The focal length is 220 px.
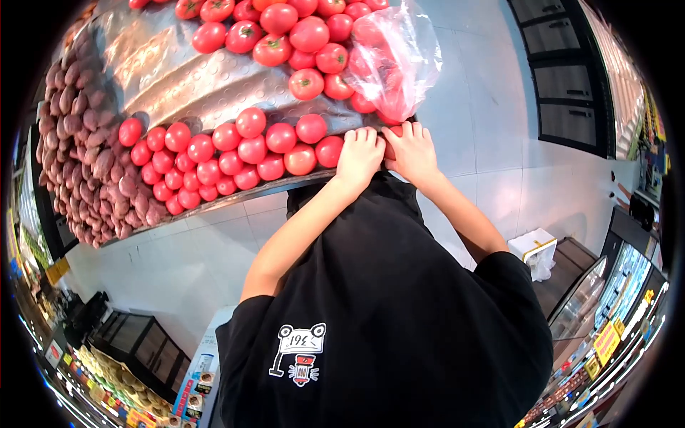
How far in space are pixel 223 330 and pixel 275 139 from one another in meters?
0.40

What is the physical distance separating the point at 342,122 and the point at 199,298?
86.16 inches

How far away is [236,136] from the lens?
1.389 ft

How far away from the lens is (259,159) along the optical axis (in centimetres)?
47.1

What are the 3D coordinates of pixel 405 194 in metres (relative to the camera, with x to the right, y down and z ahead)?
(0.155, -0.072, 0.520)

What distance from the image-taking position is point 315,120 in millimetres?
437

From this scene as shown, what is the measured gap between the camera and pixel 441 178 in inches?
15.82

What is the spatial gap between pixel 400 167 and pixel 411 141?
0.204ft

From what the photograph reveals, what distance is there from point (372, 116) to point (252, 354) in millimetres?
548

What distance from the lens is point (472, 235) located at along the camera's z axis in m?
0.38

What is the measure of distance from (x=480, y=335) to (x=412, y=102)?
407 mm

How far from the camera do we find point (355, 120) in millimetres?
482

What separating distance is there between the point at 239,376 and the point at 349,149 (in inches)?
16.95

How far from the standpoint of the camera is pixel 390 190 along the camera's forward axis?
517 mm

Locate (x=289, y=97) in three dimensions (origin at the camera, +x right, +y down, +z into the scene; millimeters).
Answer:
(-112, -269, 404)

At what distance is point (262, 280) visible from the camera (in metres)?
0.36

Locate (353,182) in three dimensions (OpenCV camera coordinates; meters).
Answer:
(0.024, -0.081, 0.428)

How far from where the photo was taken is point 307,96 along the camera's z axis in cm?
37.3
